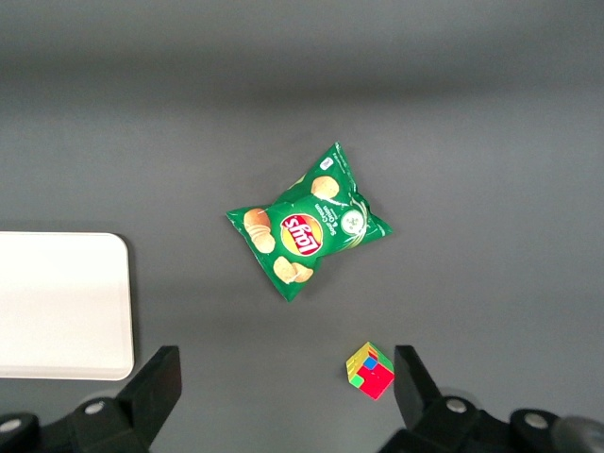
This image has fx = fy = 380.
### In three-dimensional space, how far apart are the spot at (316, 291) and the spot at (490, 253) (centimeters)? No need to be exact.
27cm.

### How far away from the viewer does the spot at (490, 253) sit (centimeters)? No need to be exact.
56cm.

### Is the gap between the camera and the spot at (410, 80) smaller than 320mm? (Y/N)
N.

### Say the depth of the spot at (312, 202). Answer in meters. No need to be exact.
0.51m.

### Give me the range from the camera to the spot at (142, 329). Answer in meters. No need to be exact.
0.60m.

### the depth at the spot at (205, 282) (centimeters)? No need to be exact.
58cm.

